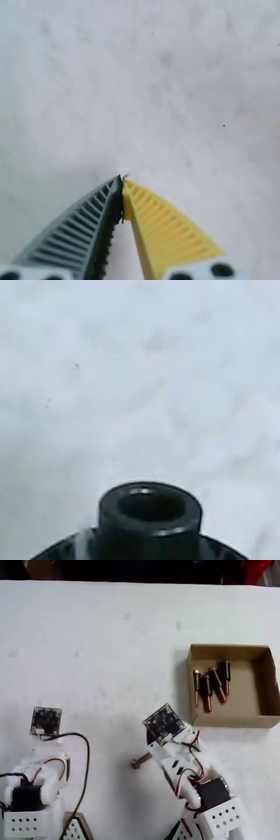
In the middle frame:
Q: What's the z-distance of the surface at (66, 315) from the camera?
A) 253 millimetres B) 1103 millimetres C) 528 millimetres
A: A
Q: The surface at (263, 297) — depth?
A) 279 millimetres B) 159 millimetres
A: A
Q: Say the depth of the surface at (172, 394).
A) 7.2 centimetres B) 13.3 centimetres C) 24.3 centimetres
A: C
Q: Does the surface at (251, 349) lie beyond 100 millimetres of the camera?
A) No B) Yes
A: B
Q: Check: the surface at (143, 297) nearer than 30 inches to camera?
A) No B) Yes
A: B
